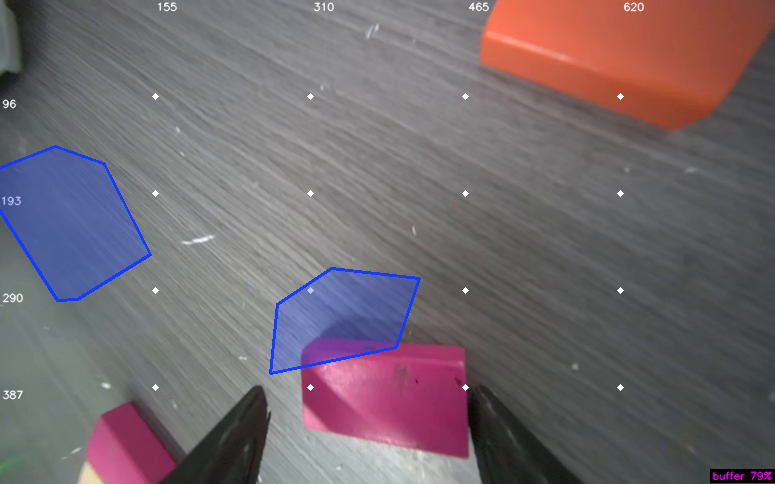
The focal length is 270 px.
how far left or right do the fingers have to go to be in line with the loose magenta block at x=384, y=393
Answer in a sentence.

To line the gripper up with the loose magenta block at x=384, y=393, it needs to move 0.1 inches to the right.

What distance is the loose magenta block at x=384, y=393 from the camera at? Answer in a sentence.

The distance from the camera to the loose magenta block at x=384, y=393 is 3.3 inches.

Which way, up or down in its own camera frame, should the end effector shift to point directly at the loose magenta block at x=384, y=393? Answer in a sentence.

In the camera picture, the vertical way to aim at the loose magenta block at x=384, y=393 is up.

